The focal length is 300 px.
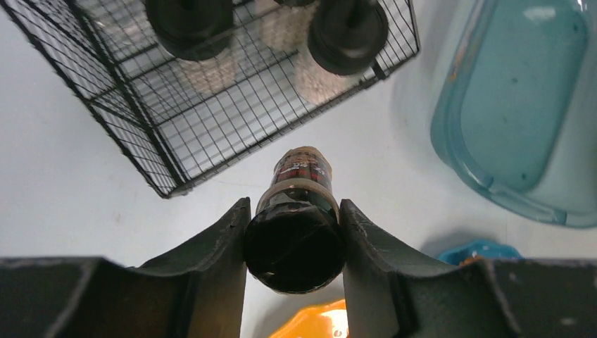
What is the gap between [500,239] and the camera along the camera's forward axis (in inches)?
16.18

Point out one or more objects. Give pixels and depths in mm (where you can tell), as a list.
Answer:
- black-capped bottle (299, 176): 141 mm
- wire basket (176, 134)

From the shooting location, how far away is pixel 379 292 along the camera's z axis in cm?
7.2

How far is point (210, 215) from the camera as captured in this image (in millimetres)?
350

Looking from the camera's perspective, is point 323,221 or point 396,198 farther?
point 396,198

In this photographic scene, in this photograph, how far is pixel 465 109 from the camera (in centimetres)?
40.6

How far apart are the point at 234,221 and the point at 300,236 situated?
0.079ft

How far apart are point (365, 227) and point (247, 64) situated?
30.2cm

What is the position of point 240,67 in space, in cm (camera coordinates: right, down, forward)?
(-7.1, -11.9, 35.5)

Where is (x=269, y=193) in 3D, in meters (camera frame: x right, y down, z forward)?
(-0.013, 0.011, 0.132)

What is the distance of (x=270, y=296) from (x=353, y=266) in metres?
0.285

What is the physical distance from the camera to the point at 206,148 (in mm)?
351

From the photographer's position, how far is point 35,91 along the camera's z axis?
0.324m

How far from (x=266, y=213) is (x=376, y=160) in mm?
296

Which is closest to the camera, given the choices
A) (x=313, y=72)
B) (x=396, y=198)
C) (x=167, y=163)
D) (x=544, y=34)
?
(x=313, y=72)

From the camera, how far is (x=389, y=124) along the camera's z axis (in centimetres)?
38.9

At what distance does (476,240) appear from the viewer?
379mm

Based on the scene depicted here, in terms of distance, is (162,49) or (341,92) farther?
(162,49)
